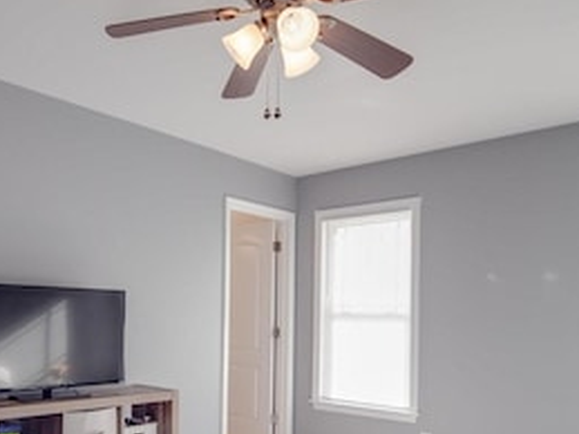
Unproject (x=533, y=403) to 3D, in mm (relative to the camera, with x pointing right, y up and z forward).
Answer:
(1561, -1261, 3872)

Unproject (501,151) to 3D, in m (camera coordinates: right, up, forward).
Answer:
(1.38, 0.38, 4.28)

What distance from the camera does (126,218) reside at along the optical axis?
3.66 metres

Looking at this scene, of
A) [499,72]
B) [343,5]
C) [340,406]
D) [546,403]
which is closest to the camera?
[343,5]

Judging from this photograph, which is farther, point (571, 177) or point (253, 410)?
point (253, 410)

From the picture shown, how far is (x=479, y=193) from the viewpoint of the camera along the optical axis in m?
4.32

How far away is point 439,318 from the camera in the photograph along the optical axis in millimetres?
4336

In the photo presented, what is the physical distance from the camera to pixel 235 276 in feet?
17.4

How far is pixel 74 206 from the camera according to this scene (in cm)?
335

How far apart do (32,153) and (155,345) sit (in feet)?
4.79

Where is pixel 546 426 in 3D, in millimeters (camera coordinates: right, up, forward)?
(1624, -1384, 3799)

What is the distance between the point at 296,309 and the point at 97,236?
2.11m

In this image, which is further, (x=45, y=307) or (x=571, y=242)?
(x=571, y=242)

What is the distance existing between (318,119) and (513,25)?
4.30 ft

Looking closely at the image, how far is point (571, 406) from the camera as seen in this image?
3745mm

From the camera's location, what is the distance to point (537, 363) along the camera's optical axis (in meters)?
3.91

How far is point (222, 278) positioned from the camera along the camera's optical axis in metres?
4.30

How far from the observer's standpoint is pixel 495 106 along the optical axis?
3.71m

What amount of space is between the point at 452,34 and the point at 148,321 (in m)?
2.37

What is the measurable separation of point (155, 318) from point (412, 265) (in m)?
2.00

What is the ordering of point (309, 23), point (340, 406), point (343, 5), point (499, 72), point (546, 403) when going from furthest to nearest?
point (340, 406)
point (546, 403)
point (499, 72)
point (343, 5)
point (309, 23)

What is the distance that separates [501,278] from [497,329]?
13.8 inches
